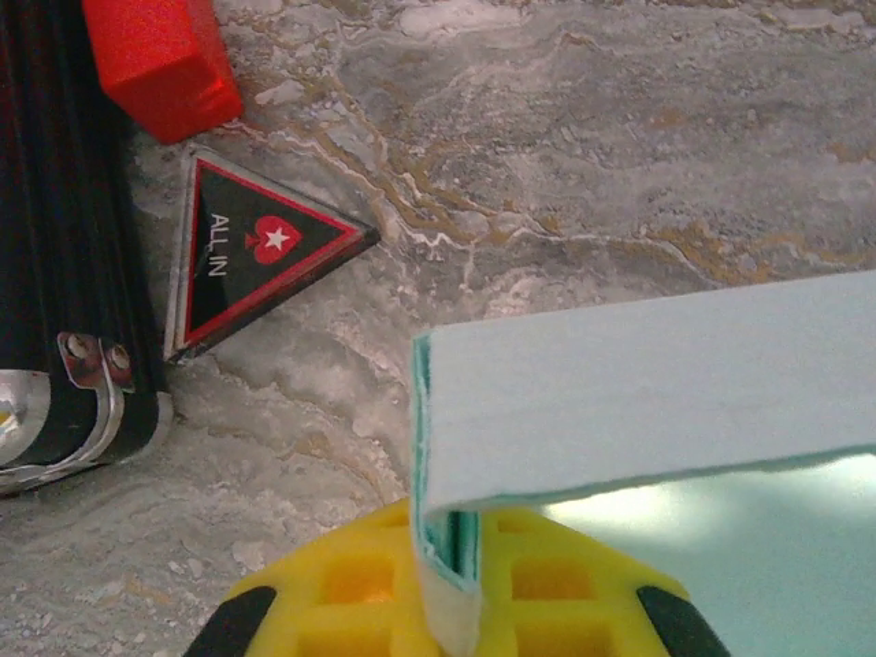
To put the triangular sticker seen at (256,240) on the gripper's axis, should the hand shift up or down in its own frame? up
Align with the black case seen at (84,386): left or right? left
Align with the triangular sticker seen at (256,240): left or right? left
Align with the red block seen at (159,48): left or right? left
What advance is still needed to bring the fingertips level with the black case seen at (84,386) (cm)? 2.8 centimeters
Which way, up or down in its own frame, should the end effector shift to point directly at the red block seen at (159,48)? up
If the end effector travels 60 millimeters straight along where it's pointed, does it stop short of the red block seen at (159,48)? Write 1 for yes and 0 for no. 1
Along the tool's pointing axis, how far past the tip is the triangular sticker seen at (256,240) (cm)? 8.4 centimeters
